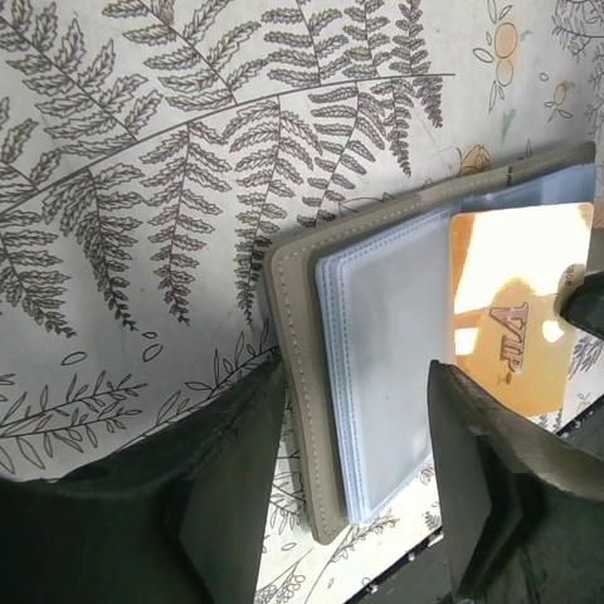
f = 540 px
Suppose the gold-tan card at pixel (520, 248) moved straight down the image without any sideways drift. Would it end up in the left half of the frame?
no
Tapping the floral cloth at pixel (86, 145) on its right edge sends it which way, toward the centre or away from the centre of the image?
away from the centre
Suppose the gripper grabbed at its current spot and missed the gold-tan card at pixel (520, 248); from the camera's view, was the miss to the left or right of the gold-tan card at pixel (520, 248)?
left
